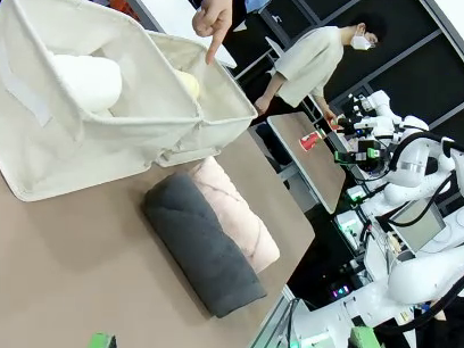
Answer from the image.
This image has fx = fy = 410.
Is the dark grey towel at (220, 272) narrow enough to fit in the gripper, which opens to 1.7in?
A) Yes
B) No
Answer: B
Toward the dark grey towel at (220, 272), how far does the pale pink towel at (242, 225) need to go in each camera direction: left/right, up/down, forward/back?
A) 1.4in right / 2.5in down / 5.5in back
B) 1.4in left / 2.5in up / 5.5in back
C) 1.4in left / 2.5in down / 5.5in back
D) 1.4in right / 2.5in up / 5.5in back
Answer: C
